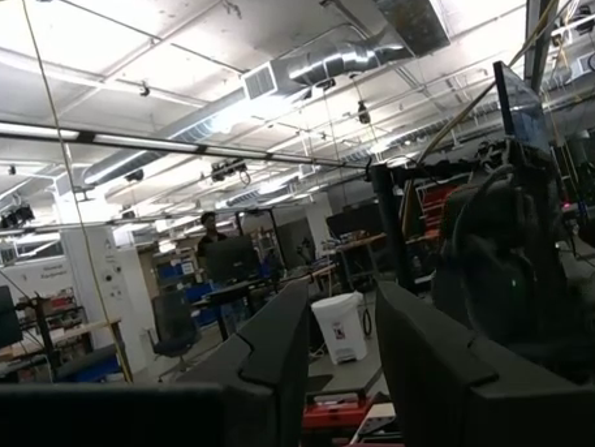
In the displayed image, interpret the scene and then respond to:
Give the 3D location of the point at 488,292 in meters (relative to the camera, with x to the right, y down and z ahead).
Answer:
(0.152, 0.055, 0.332)

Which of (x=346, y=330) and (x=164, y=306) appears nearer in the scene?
(x=346, y=330)

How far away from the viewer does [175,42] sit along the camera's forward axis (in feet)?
11.554

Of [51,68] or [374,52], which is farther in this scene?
[374,52]

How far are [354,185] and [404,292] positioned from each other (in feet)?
19.153

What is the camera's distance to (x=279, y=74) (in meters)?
3.763

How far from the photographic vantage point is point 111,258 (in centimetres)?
527.0

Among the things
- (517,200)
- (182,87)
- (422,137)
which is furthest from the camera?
(422,137)

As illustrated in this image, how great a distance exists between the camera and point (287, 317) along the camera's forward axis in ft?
0.268

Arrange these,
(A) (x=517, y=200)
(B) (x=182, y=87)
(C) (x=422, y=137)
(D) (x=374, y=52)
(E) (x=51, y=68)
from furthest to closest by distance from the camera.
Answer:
(C) (x=422, y=137)
(B) (x=182, y=87)
(D) (x=374, y=52)
(E) (x=51, y=68)
(A) (x=517, y=200)

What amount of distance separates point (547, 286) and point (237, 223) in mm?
5191

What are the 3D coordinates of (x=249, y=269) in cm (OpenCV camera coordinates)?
(-54.5, 51.6, 480.2)

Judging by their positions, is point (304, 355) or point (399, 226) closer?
point (304, 355)

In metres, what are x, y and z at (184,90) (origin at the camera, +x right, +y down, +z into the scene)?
(-1.139, -1.337, 4.256)

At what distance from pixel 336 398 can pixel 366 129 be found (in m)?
4.367

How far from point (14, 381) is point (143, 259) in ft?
8.899

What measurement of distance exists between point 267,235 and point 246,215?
1.323ft

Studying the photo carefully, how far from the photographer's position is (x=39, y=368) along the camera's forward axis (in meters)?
2.915

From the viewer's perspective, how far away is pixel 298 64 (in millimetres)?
3719

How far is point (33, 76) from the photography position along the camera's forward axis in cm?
339.1

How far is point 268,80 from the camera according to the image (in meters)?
3.815

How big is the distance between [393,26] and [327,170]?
8.617 feet

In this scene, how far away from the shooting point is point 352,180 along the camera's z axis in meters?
5.864
